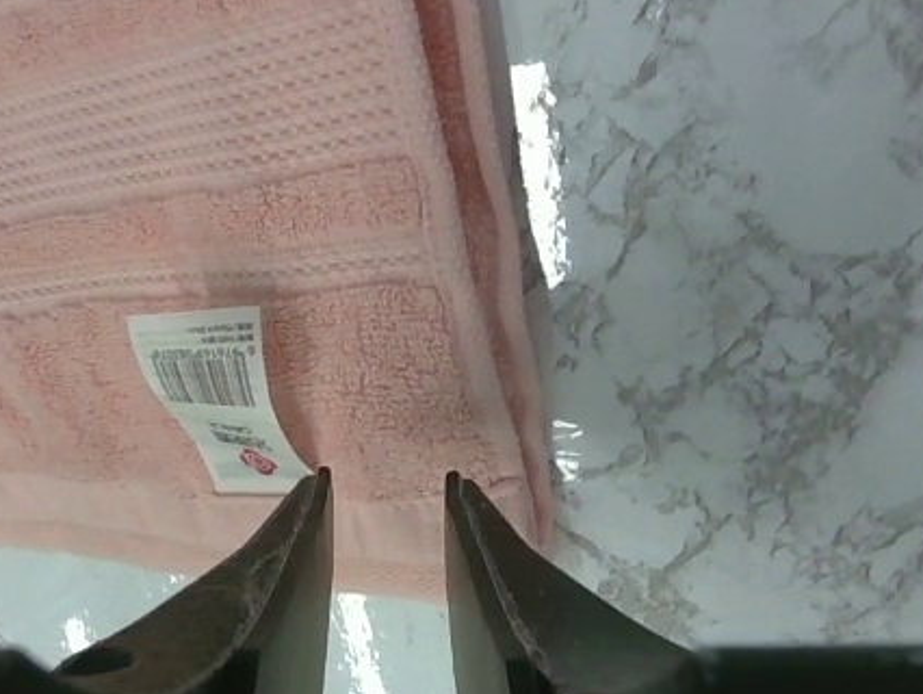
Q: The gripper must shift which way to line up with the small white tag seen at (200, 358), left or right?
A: Left
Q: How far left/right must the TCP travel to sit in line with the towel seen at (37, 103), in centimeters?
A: Left 7.7 centimeters
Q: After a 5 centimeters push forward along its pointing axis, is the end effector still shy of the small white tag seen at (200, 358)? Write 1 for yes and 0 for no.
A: 0
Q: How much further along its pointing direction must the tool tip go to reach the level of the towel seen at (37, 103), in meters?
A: About 0.087 meters
